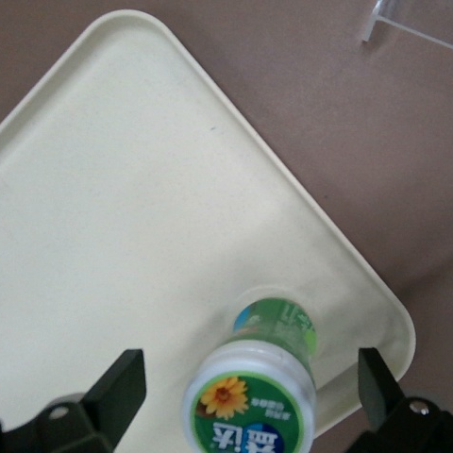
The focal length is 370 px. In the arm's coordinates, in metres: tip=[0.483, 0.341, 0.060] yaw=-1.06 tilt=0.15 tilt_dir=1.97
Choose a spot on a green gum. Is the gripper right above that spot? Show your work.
Green gum: at (252, 406)
Spot straight below the gripper: (254, 351)
Offset right in the image ≈ 0.002 m
Offset up in the image ≈ -0.015 m
Image right, in the arm's axes = (cos(yaw), sin(yaw)) = (cos(-1.06), sin(-1.06)) = (0.489, -0.872)
Image up, in the arm's axes = (-sin(yaw), cos(yaw)) = (0.872, 0.489)
Move = offset right × image right + offset up × image up = 0.002 × (0.489, -0.872) + (-0.015) × (0.872, 0.489) = (-0.012, -0.009) m
New position = tip + move = (0.483, 0.341) + (-0.012, -0.009) = (0.471, 0.332) m
Distance to move = √((-0.012)² + (-0.009)²) = 0.015 m
Lined up (within 0.02 m)? 0.015 < 0.02, so yes
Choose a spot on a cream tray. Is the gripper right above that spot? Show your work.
Cream tray: at (142, 208)
Spot straight below the gripper: (254, 351)
Offset right in the image ≈ -0.084 m
Offset up in the image ≈ 0.059 m
Image right, in the arm's axes = (cos(yaw), sin(yaw)) = (cos(-1.06), sin(-1.06)) = (0.489, -0.872)
Image up, in the arm's axes = (-sin(yaw), cos(yaw)) = (0.872, 0.489)
Move = offset right × image right + offset up × image up = -0.084 × (0.489, -0.872) + 0.059 × (0.872, 0.489) = (0.010, 0.102) m
New position = tip + move = (0.483, 0.341) + (0.010, 0.102) = (0.493, 0.443) m
Distance to move = √(0.010² + 0.102²) = 0.102 m
Lined up (within 0.02 m)? 0.102 ≥ 0.02, so no
